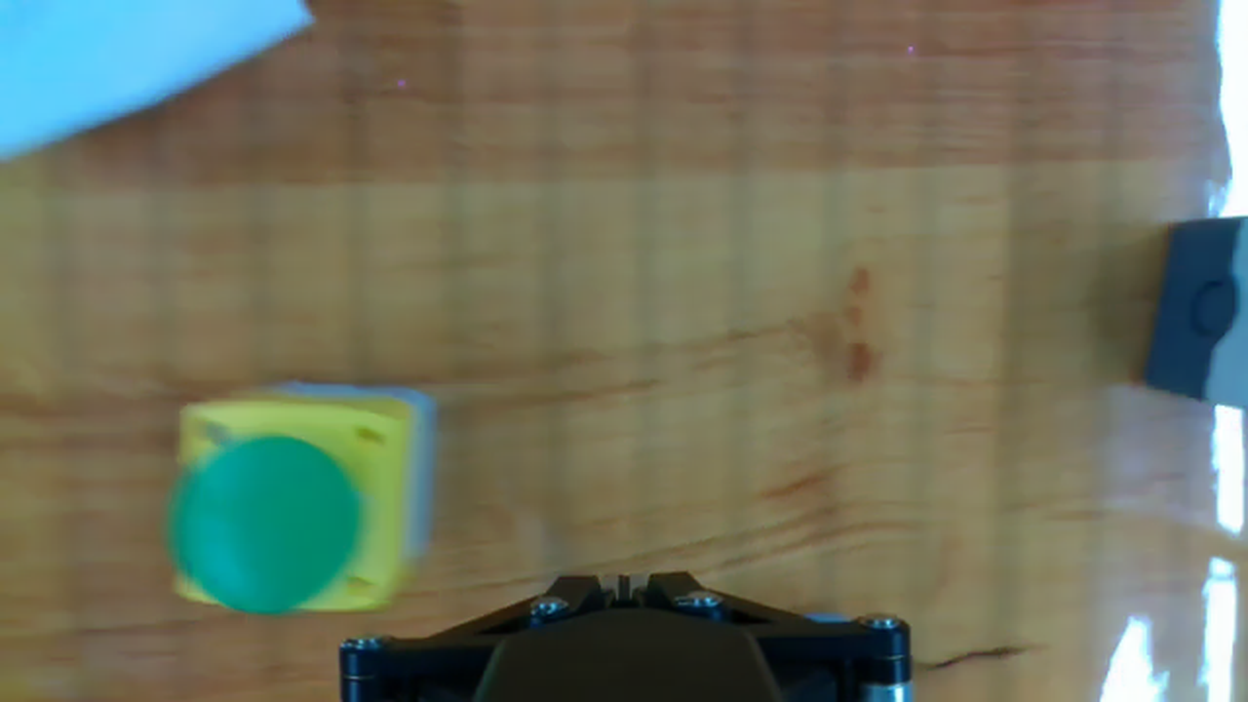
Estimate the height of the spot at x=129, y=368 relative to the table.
0.0 inches
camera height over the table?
14.9 inches
